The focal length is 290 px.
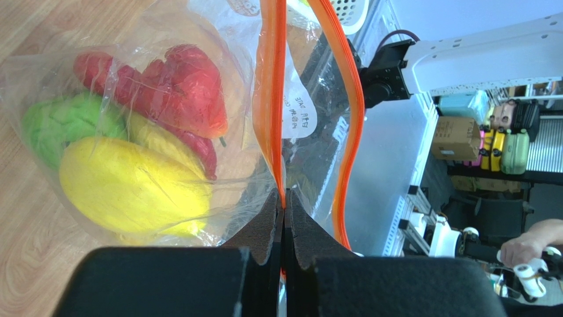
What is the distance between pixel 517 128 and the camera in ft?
11.017

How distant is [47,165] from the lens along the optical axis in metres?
0.237

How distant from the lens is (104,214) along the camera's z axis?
0.711 feet

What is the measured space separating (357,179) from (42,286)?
0.533 meters

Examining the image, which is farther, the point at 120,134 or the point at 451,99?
the point at 451,99

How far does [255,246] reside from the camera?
7.7 centimetres

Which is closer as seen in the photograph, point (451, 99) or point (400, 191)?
point (400, 191)

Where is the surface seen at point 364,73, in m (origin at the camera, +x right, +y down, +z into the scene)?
(0.125, -0.138, 0.449)

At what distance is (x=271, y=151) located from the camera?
0.122m

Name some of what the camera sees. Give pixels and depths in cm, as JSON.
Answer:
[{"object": "zipper", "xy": [272, 99], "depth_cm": 11.6}]

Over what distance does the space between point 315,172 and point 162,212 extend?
328 millimetres

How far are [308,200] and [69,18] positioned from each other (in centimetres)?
39.6

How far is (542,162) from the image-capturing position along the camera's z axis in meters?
3.316

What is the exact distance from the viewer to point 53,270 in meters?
0.255

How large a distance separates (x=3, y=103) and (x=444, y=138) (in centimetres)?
350.0

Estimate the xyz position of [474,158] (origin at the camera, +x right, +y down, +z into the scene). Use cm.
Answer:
(214.1, -2.8, 321.0)

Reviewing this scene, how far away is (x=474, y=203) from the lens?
2704mm

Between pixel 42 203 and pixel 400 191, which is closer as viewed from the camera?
pixel 42 203
